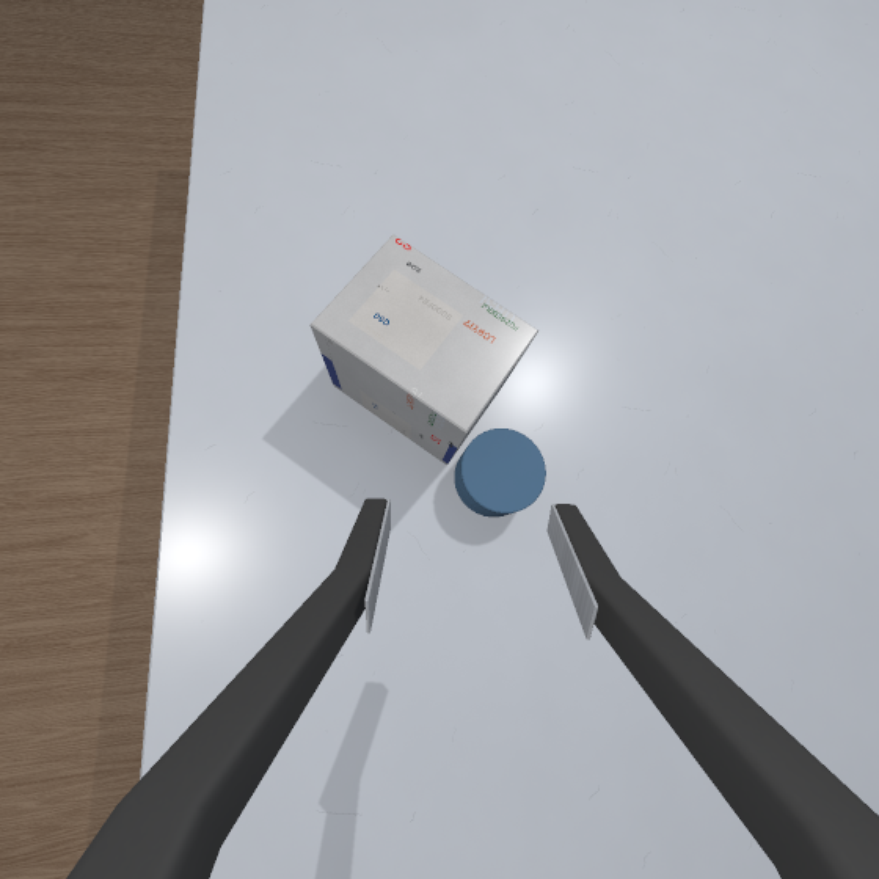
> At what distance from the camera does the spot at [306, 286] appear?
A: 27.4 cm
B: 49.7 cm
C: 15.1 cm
A
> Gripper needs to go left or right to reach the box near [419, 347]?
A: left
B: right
A
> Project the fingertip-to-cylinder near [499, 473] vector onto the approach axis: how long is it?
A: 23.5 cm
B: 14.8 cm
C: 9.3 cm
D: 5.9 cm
C
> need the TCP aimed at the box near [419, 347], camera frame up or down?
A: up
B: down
A
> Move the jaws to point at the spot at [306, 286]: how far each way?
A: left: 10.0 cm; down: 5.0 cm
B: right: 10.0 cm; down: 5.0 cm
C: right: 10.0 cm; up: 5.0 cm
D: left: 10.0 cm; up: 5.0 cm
D
